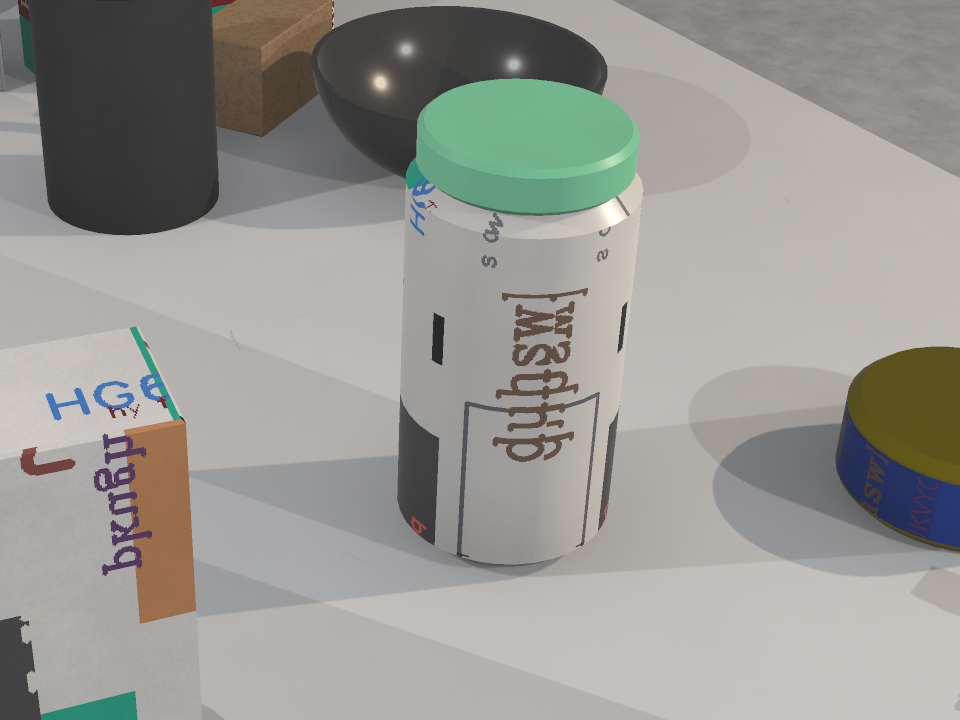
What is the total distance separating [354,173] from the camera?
0.806m

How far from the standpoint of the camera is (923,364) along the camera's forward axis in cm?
62.4

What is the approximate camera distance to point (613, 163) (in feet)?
1.637

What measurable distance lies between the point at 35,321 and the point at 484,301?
24.9 cm

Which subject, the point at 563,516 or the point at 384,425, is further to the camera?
the point at 384,425

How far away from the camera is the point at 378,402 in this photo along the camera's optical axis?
0.648 meters

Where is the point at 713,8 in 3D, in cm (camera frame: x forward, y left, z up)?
(314.4, -42.7, 64.3)

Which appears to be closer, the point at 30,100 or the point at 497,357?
the point at 497,357

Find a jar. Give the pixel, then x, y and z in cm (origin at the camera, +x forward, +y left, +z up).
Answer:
[515, 317], at (51.1, -1.1, 1.3)

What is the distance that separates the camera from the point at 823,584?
57.2cm

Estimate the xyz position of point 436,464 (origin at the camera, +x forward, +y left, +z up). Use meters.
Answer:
(0.552, 0.014, -0.034)

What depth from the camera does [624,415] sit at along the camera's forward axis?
64.9 cm

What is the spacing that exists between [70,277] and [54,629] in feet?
1.229

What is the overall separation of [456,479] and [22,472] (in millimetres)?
229

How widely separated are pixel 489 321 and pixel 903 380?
180 mm

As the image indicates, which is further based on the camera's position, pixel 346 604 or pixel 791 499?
pixel 791 499

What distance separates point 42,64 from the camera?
0.718 metres

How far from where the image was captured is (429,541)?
22.45 inches
